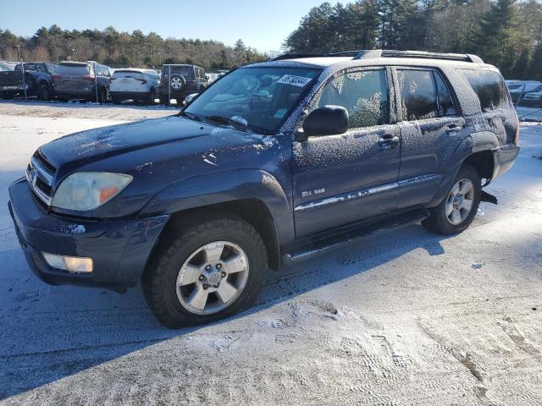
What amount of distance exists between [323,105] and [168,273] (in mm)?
1665

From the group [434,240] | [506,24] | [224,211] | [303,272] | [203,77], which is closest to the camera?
[224,211]

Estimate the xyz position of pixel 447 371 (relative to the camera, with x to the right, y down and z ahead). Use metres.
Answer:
(1.04, 0.99, 2.44)

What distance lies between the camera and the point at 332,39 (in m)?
52.4

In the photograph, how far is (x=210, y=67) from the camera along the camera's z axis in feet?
149

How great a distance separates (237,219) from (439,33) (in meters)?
48.5

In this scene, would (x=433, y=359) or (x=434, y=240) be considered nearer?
(x=433, y=359)

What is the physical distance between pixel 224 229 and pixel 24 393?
1.38 m

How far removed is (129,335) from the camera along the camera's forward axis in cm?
268

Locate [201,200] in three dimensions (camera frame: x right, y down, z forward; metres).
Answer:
(-0.42, -0.01, 2.52)

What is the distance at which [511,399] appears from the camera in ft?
7.38

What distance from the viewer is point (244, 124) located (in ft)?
10.3

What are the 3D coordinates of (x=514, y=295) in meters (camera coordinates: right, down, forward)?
(1.96, 0.75, 3.34)

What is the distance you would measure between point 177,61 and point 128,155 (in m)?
49.0

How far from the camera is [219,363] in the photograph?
245 cm

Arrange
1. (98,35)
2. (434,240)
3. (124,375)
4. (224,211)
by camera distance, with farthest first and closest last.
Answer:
(98,35)
(434,240)
(224,211)
(124,375)

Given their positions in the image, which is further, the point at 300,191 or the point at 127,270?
the point at 300,191

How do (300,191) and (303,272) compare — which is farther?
(303,272)

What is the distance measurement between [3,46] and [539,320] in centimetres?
5877

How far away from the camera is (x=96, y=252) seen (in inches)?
91.6

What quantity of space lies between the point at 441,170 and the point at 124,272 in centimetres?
302

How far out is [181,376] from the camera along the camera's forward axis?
2336 millimetres

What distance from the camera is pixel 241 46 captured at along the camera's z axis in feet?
209
